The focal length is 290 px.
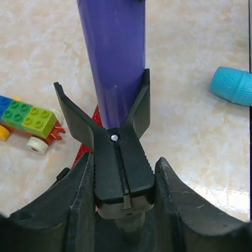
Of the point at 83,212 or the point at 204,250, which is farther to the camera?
the point at 83,212

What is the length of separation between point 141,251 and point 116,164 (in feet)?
0.70

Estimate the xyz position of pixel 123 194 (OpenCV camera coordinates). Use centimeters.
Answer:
(-0.1, 2.9, 12.3)

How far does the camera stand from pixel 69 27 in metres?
0.53

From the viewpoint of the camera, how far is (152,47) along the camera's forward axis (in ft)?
1.58

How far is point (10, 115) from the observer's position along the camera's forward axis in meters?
0.37

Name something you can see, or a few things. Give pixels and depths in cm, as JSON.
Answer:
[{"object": "multicoloured block toy", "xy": [15, 117], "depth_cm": 36.9}]

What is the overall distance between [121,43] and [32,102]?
0.34 meters

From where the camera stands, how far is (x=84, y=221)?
0.261 ft

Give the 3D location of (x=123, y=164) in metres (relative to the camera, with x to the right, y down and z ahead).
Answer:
(-0.001, 0.018, 0.132)

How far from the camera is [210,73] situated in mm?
444

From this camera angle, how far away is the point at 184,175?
0.36m

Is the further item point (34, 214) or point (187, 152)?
point (187, 152)

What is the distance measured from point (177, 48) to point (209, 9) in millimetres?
115

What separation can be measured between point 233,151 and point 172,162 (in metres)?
0.08

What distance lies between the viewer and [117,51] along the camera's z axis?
136 mm

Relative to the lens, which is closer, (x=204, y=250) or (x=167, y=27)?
(x=204, y=250)

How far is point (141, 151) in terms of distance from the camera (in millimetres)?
134
